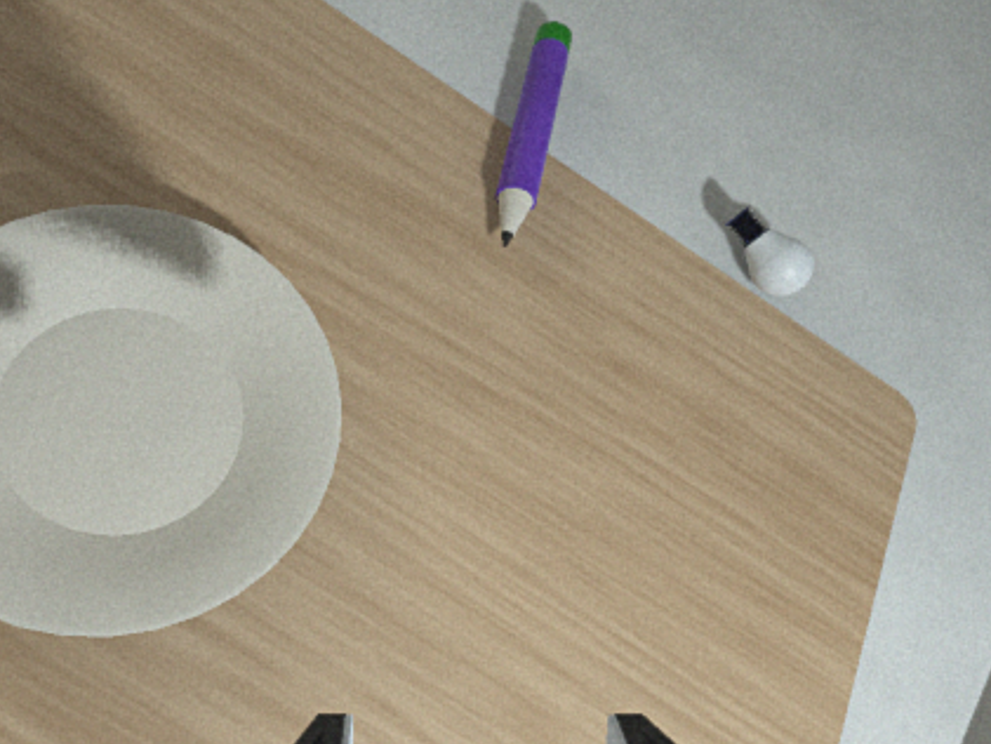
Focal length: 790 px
<question>What distance is the bulb from the camera at?
A. 35cm B. 17cm C. 8cm</question>
<answer>A</answer>
<question>What distance is the marker from the camera at?
A. 34cm B. 73cm C. 348cm D. 160cm</question>
<answer>A</answer>
<question>What distance is the plate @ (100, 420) from the camera at?
A. 13cm B. 26cm</question>
<answer>B</answer>
